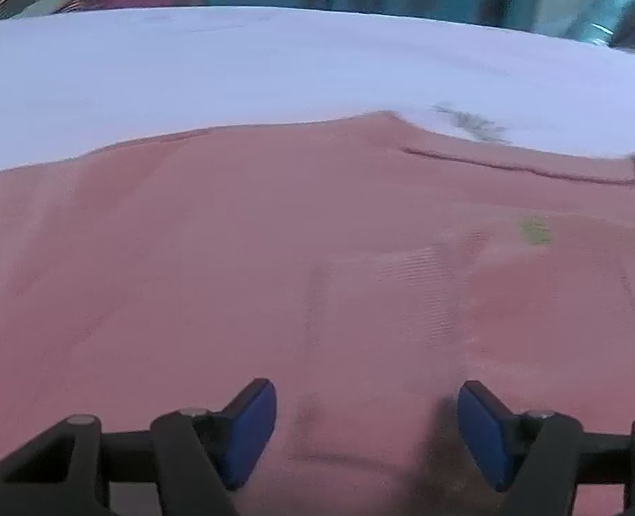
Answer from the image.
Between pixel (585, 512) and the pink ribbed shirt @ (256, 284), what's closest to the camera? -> Pixel (585, 512) sits closer.
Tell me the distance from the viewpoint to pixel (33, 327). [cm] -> Roughly 18.7cm.
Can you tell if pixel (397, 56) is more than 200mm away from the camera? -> Yes
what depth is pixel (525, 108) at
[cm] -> 32.1cm from the camera.
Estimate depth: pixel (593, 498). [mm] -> Around 139mm.
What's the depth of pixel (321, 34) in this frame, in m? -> It's about 0.389m away.
